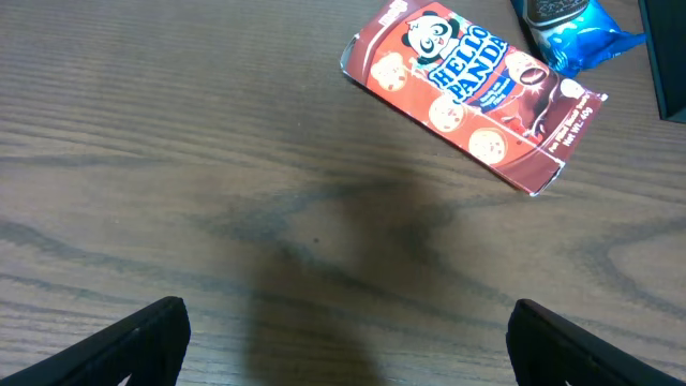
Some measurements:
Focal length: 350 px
For the TCP to aim directly at the Hello Panda box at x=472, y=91, the required in-plane correction is 7.2 cm to the right and 3.7 cm up.
The depth at the Hello Panda box is 19.8 cm.
